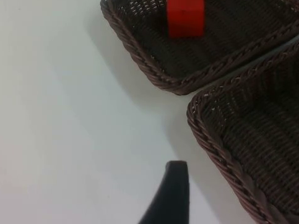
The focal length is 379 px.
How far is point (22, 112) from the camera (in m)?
0.50
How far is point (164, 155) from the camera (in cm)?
46.0
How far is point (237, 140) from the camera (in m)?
0.45
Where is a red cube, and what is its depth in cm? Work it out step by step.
Position in the image: (186, 10)
Opposite edges: (166, 12), (203, 10)
Apparent span = sqrt((203 - 166)^2 + (12 - 10)^2) = 37 px
True span: about 4.8 cm
Distance = focal length * true span / apparent span = 379 * 4.8 / 37 = 49.2 cm
